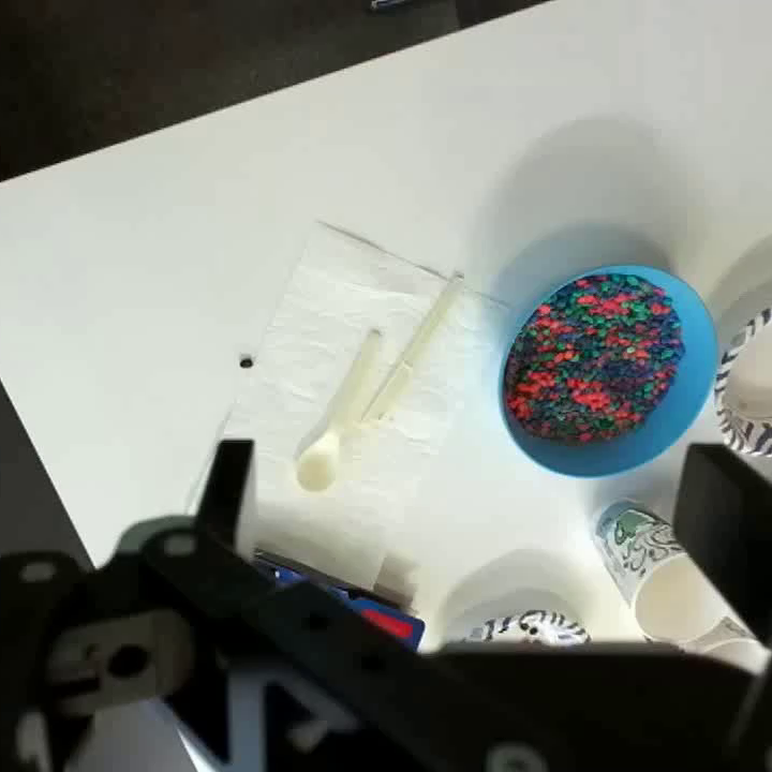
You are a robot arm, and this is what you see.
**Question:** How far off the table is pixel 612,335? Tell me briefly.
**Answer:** It's 3.7 cm up.

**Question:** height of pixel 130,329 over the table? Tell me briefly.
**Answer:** It's 0.0 cm up.

